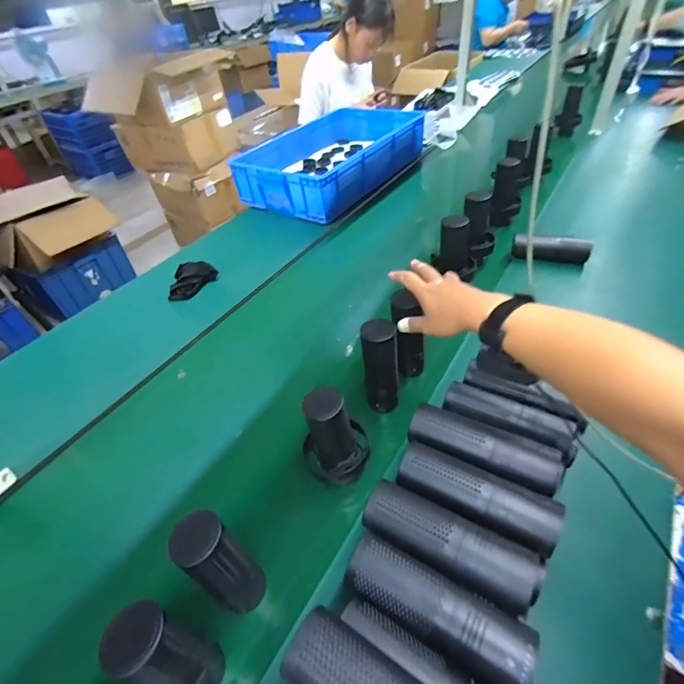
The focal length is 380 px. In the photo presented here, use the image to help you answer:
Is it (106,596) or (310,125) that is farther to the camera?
(310,125)

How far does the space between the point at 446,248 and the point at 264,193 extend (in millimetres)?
679

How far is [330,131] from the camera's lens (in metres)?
1.53

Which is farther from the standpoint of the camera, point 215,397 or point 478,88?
point 478,88

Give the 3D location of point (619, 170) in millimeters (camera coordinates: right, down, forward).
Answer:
(949, -588, 1302)

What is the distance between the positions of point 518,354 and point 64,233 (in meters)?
2.28

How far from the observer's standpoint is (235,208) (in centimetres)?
217.3

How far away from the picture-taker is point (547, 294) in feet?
3.02

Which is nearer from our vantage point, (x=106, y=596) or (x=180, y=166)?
(x=106, y=596)

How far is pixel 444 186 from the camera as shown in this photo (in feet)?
5.79

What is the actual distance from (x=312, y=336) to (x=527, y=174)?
85.0 centimetres

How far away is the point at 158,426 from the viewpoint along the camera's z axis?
755mm

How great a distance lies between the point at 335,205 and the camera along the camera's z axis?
1.13 meters

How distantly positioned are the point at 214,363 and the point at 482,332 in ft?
2.13

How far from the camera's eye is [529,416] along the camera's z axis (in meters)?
0.50

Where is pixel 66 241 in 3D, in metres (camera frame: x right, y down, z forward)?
(-1.406, -0.515, 1.945)

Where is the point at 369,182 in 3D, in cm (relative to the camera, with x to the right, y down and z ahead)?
(9.3, -54.5, 129.9)

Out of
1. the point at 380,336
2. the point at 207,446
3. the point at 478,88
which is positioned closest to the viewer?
the point at 380,336

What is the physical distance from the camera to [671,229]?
1024 mm

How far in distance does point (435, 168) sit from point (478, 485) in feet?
5.08

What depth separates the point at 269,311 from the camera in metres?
1.02

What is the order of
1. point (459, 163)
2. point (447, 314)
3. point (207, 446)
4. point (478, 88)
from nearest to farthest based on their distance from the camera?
point (447, 314), point (207, 446), point (459, 163), point (478, 88)

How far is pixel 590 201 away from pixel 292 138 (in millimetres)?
1071
